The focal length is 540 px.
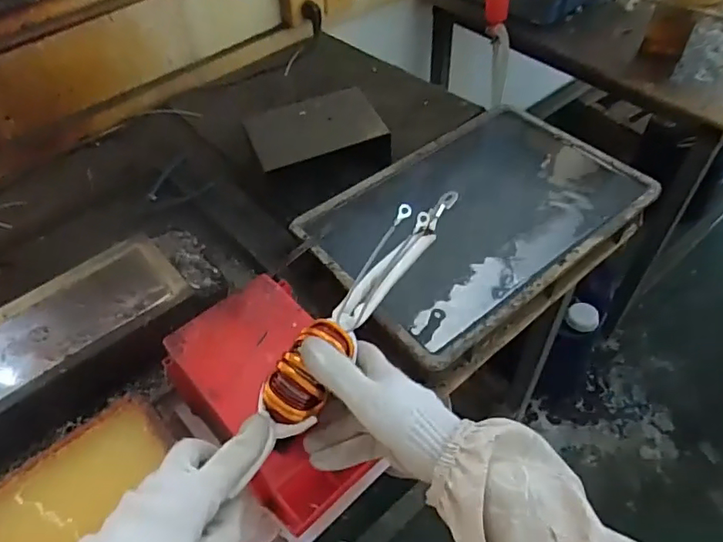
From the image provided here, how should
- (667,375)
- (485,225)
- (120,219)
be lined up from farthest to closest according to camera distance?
(667,375) > (120,219) > (485,225)

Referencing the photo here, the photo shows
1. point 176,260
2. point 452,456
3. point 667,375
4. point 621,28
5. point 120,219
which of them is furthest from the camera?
point 667,375

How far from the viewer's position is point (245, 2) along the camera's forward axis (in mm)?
1121

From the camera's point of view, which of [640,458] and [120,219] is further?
[640,458]

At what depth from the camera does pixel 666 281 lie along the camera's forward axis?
1753 millimetres

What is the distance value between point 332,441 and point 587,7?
1.335 m

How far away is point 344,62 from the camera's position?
3.838 feet

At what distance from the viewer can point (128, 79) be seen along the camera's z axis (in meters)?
1.043

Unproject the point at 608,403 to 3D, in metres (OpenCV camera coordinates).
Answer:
(0.700, 0.377, 1.529)

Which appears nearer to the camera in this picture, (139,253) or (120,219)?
(139,253)

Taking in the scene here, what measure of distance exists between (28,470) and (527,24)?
1.275m

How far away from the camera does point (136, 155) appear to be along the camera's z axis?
37.72 inches

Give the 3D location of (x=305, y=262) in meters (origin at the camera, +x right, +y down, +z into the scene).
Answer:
(-0.079, -0.013, 0.766)

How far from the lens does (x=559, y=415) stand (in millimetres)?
1500

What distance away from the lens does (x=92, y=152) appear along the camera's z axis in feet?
3.323

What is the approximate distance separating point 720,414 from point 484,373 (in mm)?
673

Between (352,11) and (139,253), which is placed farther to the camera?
(352,11)

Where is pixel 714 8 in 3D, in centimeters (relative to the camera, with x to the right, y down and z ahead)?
(69.5, -51.9, 106.4)

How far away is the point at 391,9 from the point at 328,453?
4.057 feet

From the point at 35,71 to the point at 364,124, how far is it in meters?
0.592

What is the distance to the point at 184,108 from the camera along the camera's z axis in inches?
42.19

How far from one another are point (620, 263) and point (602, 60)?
1.573 ft

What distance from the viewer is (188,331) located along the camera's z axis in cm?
57.1
